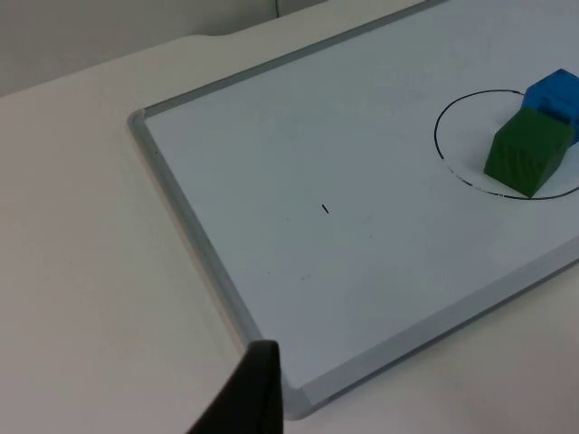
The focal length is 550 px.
Input: Please report how much more distance separates the camera from point <137, 42> than from point <451, 421>.
Output: 33.5 cm
Input: Estimate depth: the bare worktop @ <81, 235>.
Output: 51.2 cm
Input: Give the range difference of point <410, 90> relative to point <146, 265>.
Output: 12.0 cm
Input: camera to point <339, 180> distance pls
Output: 52.7 cm
Input: Depth check: is point <115, 274> in front of point <100, 95> from the camera's point of view? Write 1 for yes and 0 for no.
Output: 1
Input: What distance is there between point <100, 95> and the bare worktop @ <81, 235>?
Output: 21.6 cm
